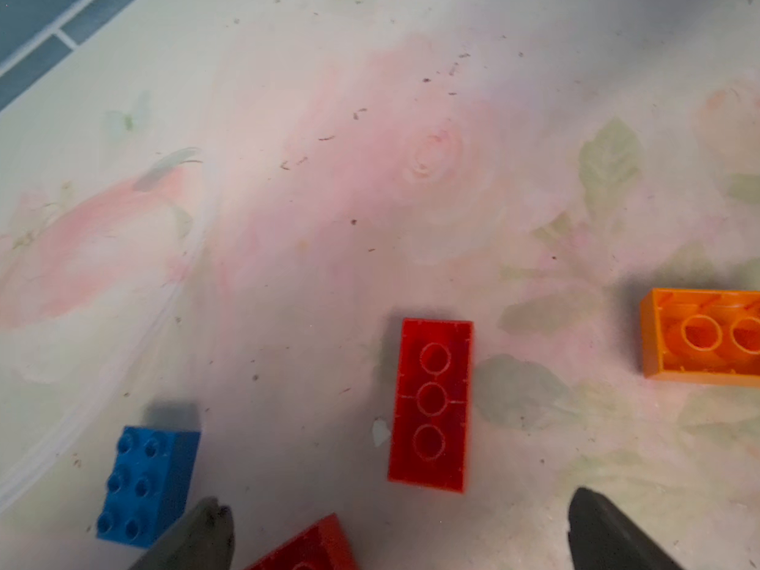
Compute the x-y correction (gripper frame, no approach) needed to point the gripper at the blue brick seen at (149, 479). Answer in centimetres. The alignment correction needed for the blue brick seen at (149, 479) in the tool frame is 11.5 cm left and 7.9 cm down.
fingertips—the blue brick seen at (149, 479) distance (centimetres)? Measured at the fingertips, my distance to the blue brick seen at (149, 479) is 15.5 cm.
